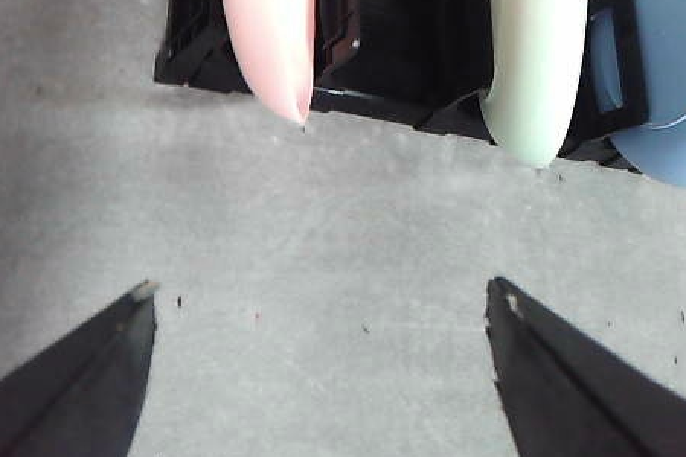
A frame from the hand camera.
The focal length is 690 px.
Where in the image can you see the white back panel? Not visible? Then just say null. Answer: null
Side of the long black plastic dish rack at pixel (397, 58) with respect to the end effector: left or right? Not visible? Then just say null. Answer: From what I can see, right.
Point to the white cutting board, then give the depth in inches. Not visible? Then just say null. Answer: null
